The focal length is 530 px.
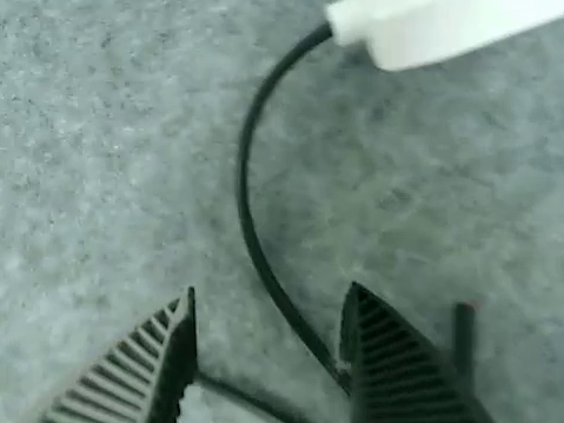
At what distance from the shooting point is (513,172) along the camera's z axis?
13.8 centimetres

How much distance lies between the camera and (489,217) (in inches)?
5.42

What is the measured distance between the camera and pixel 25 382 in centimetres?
13.9

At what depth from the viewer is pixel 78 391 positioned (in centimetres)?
8.8

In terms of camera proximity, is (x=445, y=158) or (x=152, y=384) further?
(x=445, y=158)

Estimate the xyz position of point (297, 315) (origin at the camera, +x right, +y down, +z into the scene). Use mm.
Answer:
(4, 27, 138)

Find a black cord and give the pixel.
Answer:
(244, 182)

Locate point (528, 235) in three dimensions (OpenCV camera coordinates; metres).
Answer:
(0.060, 0.006, 0.137)

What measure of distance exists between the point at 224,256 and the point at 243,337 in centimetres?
2.2

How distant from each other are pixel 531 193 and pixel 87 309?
118 mm

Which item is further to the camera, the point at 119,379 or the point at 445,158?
the point at 445,158

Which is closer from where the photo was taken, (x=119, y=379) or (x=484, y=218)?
(x=119, y=379)

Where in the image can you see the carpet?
[22, 111]

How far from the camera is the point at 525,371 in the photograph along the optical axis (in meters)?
0.135

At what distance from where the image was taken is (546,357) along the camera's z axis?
13.5 centimetres

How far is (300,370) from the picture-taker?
138mm

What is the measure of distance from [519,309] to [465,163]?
0.125ft

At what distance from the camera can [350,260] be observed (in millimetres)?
138

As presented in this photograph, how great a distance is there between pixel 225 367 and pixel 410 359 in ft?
0.181
